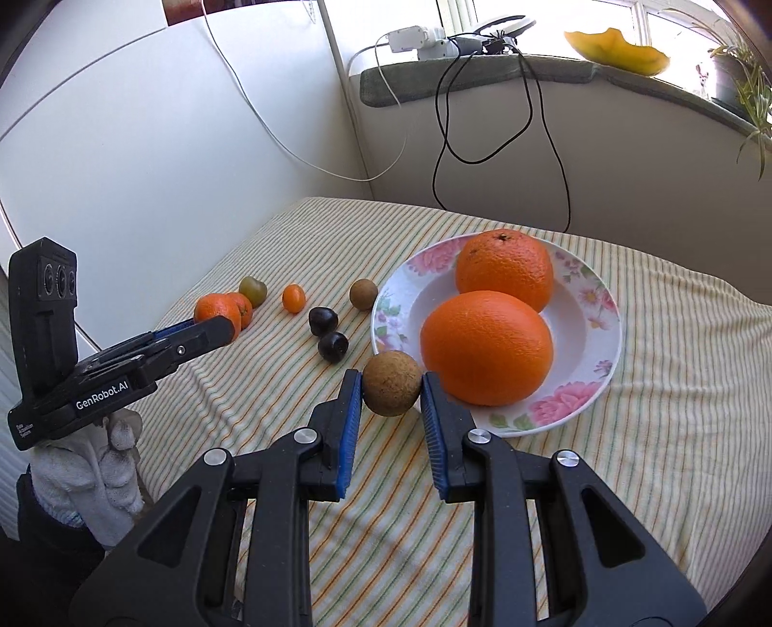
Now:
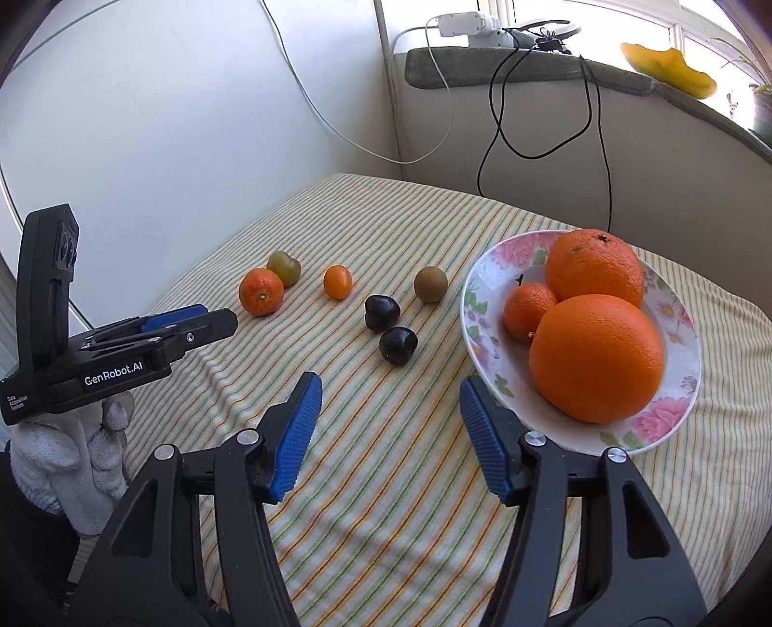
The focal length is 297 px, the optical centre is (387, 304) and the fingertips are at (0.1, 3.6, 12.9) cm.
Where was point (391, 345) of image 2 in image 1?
[324, 347]
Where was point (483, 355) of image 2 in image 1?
[387, 351]
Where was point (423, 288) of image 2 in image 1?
[357, 298]
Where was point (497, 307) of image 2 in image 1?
[415, 309]
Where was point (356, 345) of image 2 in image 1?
[303, 349]
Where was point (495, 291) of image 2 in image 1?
[412, 295]
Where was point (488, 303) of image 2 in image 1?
[401, 306]
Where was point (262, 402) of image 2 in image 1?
[245, 407]
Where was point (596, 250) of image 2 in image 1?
[491, 250]
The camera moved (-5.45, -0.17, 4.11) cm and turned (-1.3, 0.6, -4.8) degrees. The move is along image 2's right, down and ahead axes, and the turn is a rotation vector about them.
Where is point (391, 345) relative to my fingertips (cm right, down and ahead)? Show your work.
Same point in image 1: (324, 347)
Lens distortion: small
With the camera's turn undone = (324, 347) rotated by (1.3, -0.6, 4.8) degrees = (318, 335)
Parallax in x = 318 − 391 = -73 px
Pixels from centre = 318 − 387 = -69 px
Depth = (focal length × move right − pixels from centre × move ahead) / parallax = (297 × (-5.45) − (-69) × 4.11) / (-73) = (-1618.65 − (-283.59)) / (-73) = -1335.06 / (-73) = 18.3 cm
Right of the camera = (x − centre x) × depth / focal length = (391 − 387) × 18.3 / 297 = 0.2 cm
Down from the camera = (y − centre y) × depth / focal length = (345 − 304) × 18.3 / 297 = 2.5 cm
From the fingertips = (right, down, depth) − fingertips = (0.2, 2.5, 18.3) − (0.1, 3.6, 12.9) = (0.1, -1.1, 5.4) cm
Between the fingers? no
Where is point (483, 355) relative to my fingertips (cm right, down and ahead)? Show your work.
Same point in image 1: (387, 351)
Lens distortion: small
With the camera's turn undone = (387, 351) rotated by (1.3, -0.6, 4.8) degrees = (380, 344)
Parallax in x = 380 − 483 = -103 px
Pixels from centre = 380 − 387 = -7 px
Depth = (focal length × move right − pixels from centre × move ahead) / parallax = (297 × (-5.45) − (-7) × 4.11) / (-103) = (-1618.65 − (-28.77)) / (-103) = -1589.88 / (-103) = 15.4 cm
Right of the camera ≈ 5.2 cm
Down from the camera ≈ 2.8 cm
From the fingertips = (right, down, depth) − fingertips = (5.2, 2.8, 15.4) − (0.1, 3.6, 12.9) = (5.1, -0.8, 2.5) cm
Between the fingers? no
